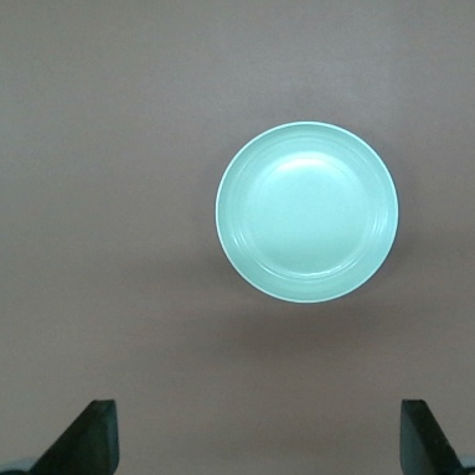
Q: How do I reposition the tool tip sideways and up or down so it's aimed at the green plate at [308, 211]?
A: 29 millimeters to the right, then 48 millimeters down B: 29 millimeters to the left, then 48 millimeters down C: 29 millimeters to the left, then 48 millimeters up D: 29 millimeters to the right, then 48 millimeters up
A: D
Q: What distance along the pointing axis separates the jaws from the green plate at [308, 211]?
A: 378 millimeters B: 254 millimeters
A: A
